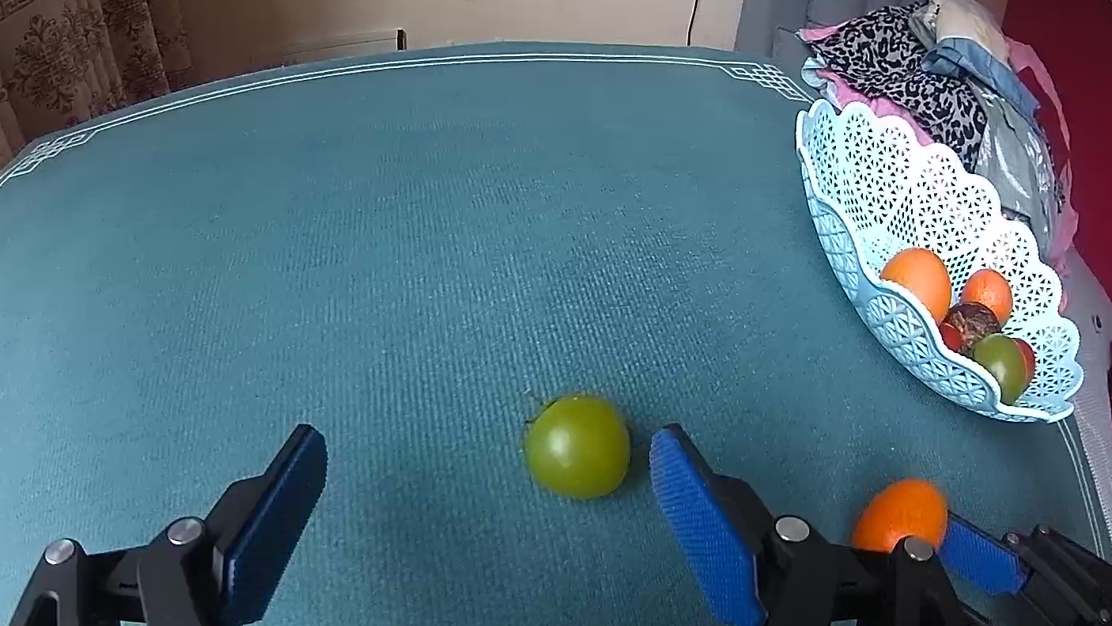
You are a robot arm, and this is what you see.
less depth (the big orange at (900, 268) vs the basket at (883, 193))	big orange
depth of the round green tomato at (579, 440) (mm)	124
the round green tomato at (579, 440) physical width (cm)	3
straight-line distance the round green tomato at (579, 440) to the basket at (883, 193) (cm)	27
